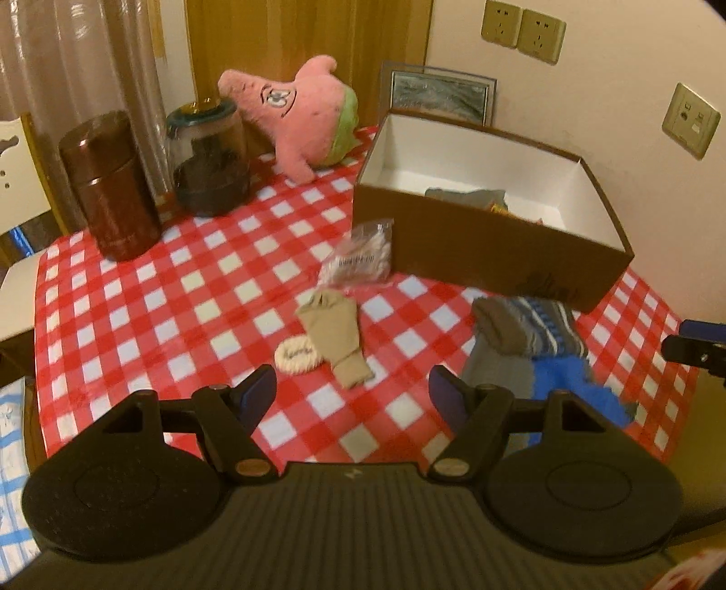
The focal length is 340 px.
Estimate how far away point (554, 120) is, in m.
0.467
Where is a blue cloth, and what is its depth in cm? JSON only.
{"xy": [553, 371], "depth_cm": 30.1}
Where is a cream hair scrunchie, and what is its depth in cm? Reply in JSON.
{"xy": [296, 355], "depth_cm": 32.5}
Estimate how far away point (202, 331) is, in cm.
34.5
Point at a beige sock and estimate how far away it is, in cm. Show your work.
Location: (329, 318)
Opposite edges: (316, 291), (367, 380)
Apparent size = sqrt((367 - 316)**2 + (380 - 291)**2) = 103 px
Real size ~ 10.6 cm
Depth = focal length * real size / apparent size = 340 * 10.6 / 103 = 35.0 cm
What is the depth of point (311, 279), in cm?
40.0
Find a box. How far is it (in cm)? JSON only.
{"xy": [571, 259], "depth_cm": 32.4}
